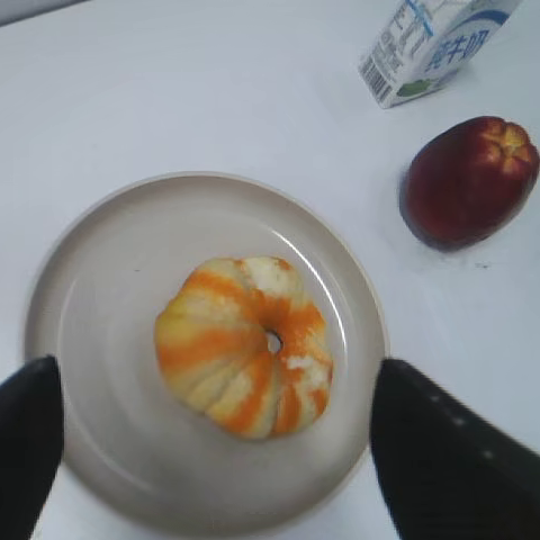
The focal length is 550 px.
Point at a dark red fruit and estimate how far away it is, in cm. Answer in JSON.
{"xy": [469, 181], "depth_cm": 35.0}
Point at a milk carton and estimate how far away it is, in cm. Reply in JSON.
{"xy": [432, 43], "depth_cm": 38.2}
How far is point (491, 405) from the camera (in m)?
0.38
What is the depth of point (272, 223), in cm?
39.7
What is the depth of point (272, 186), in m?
0.42
